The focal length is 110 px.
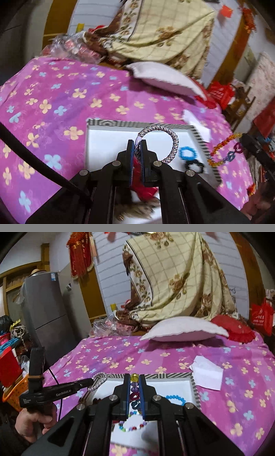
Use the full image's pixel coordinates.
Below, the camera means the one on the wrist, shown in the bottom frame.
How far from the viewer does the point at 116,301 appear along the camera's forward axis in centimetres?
115.6

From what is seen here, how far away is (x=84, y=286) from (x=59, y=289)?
377 millimetres

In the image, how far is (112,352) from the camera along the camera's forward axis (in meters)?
0.589

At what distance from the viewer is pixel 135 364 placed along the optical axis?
457 millimetres

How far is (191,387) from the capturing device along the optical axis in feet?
0.872

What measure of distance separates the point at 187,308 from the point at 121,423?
2.565ft

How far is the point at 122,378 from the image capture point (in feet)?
1.183

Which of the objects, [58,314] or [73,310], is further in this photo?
[73,310]

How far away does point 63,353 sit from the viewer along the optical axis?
3.924 ft

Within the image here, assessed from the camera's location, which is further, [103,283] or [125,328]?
[103,283]

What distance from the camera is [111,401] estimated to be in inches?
2.91

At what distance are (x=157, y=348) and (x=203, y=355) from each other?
0.757 ft

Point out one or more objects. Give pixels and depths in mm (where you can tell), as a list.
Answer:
- fridge [51, 315]: 987 mm
- pink flowered bedspread [154, 356]: 471 mm
- beaded strand [134, 388]
- pillow [184, 332]: 404 mm
- blue bead bracelet [175, 399]

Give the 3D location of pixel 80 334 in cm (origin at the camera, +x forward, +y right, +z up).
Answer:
(167.5, -92.4, 27.3)

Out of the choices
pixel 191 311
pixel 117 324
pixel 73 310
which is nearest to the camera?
pixel 191 311

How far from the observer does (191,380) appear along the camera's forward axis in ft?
0.893

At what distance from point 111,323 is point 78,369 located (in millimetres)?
602

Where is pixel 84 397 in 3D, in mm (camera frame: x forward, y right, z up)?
(289, -156, -152)
